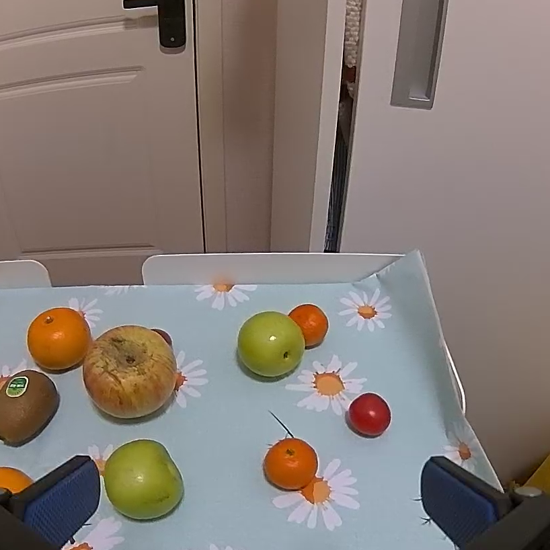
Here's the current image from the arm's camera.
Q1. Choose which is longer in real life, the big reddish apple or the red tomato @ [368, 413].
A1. The big reddish apple.

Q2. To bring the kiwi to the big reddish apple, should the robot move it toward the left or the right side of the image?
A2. Right.

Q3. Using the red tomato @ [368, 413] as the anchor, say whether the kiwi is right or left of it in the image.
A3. Left.

